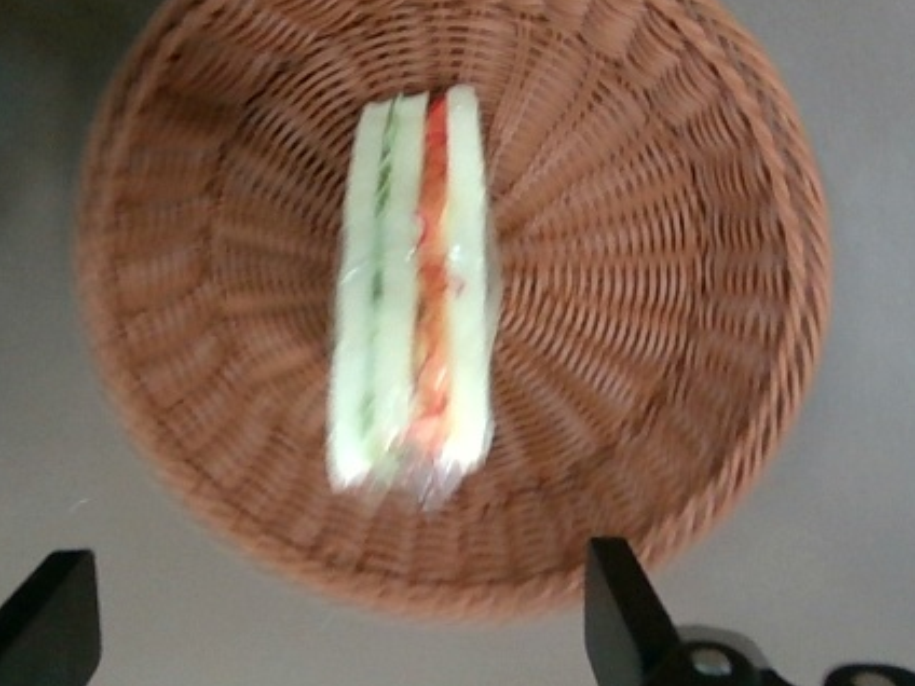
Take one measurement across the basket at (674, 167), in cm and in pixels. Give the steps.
True size ≈ 28.7 cm
Opposite edges: (110, 392), (793, 106)
Apparent size = √((793 - 110)² + (392 - 106)²) = 740 px
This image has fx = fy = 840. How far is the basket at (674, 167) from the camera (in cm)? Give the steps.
Distance = focal length × true size / apparent size = 840 × 28.7 / 740 = 32.6 cm
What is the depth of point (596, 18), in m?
0.320
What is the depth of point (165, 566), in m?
0.426
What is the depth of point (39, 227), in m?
0.387
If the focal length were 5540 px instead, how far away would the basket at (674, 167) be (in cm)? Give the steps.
Distance = focal length × true size / apparent size = 5540 × 28.7 / 740 = 214.9 cm
